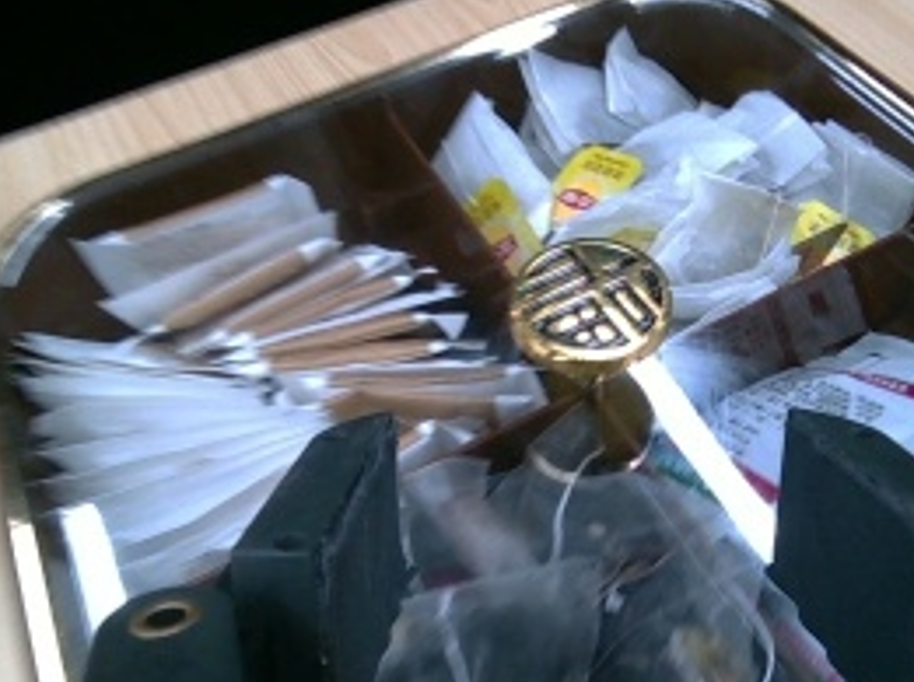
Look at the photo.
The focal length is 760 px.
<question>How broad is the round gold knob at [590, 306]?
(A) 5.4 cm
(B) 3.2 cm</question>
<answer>B</answer>
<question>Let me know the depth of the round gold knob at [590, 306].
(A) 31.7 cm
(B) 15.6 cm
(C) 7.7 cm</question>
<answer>B</answer>
